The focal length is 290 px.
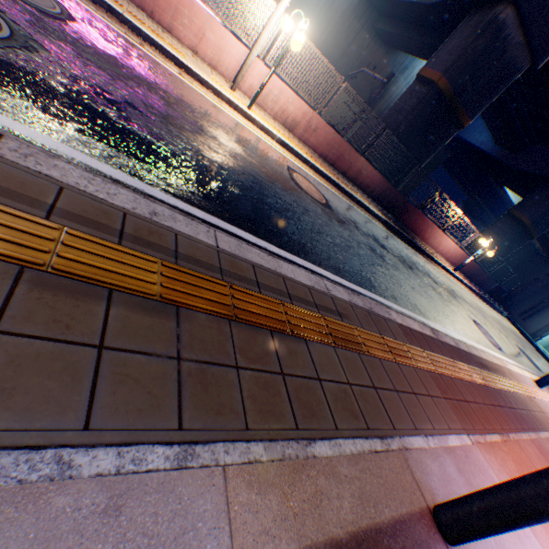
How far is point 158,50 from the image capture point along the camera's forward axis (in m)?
6.39

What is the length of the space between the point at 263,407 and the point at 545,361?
24593mm

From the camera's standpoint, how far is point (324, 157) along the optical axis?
11208mm

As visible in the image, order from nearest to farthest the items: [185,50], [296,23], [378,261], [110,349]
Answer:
1. [110,349]
2. [378,261]
3. [185,50]
4. [296,23]

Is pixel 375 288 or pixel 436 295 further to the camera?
pixel 436 295

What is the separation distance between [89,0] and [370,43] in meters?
18.7

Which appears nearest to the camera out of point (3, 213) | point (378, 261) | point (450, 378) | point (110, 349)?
point (110, 349)

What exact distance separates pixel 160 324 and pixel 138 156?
219 centimetres

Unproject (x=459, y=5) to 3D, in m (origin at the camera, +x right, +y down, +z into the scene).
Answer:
(7.47, -10.86, 11.85)

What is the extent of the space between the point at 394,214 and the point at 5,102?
47.1 ft

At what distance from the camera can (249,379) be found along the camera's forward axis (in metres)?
1.64

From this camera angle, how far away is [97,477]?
0.96 m

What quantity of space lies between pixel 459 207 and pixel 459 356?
7046 centimetres

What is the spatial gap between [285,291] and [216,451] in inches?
58.5

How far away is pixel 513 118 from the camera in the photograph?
1829 cm

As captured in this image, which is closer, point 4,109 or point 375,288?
point 4,109

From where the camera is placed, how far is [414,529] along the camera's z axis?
167 centimetres

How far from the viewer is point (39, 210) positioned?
151 centimetres

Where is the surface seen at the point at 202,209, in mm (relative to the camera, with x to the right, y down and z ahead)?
(-746, -672, 3061)

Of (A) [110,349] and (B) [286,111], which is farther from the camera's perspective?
(B) [286,111]

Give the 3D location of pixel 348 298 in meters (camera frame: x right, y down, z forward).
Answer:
(0.86, 0.28, 3.41)

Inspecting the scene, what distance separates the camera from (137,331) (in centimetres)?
140

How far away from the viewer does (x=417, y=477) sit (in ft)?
6.59
